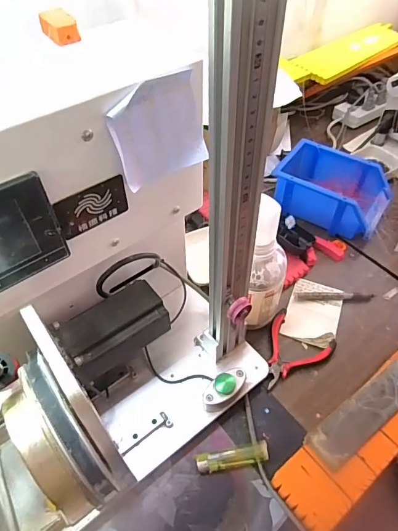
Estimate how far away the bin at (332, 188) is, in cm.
64.9
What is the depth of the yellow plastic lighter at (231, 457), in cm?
42.8
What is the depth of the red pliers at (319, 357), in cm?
50.6
